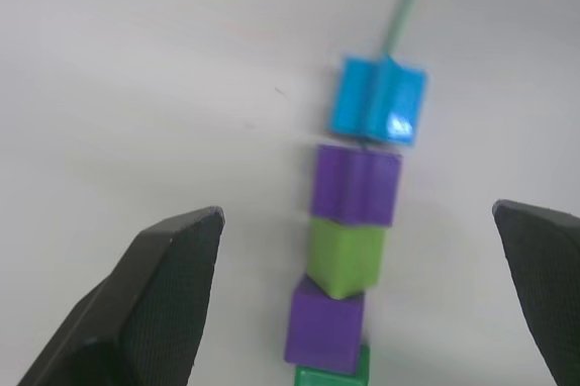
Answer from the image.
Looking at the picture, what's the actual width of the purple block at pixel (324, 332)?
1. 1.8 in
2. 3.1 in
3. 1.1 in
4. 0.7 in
3
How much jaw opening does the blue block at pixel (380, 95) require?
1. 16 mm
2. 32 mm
2
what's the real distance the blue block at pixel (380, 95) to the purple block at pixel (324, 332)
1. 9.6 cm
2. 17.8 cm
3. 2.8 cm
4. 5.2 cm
1
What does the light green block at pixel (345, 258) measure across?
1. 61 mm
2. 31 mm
2
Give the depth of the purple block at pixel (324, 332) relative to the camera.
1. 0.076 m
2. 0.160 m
2
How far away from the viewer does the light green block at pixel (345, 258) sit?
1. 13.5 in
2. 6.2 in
2
